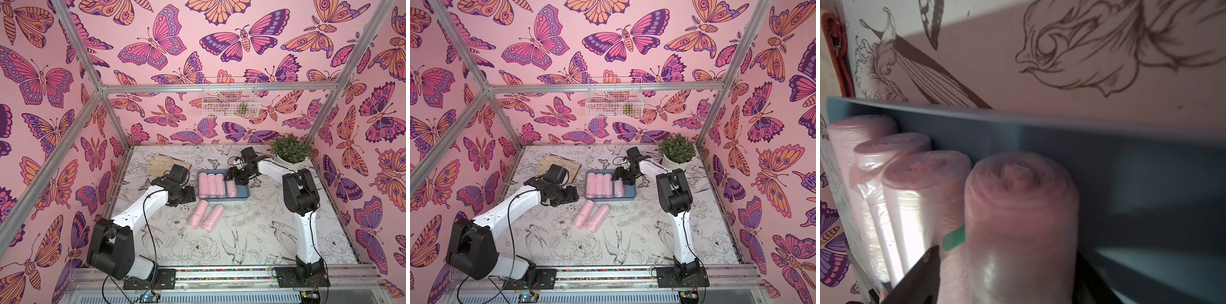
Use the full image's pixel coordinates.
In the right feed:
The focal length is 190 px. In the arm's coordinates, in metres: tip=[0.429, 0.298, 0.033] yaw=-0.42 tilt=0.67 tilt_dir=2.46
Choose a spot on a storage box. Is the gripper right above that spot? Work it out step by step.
Storage box: pixel (997, 131)
Spot straight below the gripper: (1023, 234)
Gap right in the image ~ -0.017 m
Gap up in the image ~ 0.055 m
Image right, in the arm's axes = (cos(yaw), sin(yaw)) = (cos(-0.42), sin(-0.42)) = (0.913, -0.408)
Image up, in the arm's axes = (-sin(yaw), cos(yaw)) = (0.408, 0.913)
Move = gap right * image right + gap up * image up = -0.017 * (0.913, -0.408) + 0.055 * (0.408, 0.913) = (0.007, 0.057) m
New position = tip + move = (0.429, 0.298) + (0.007, 0.057) = (0.436, 0.355) m
Distance to move = sqrt(0.007**2 + 0.057**2) = 0.057 m
Lined up (within 0.02 m)? 0.057 >= 0.02, so no
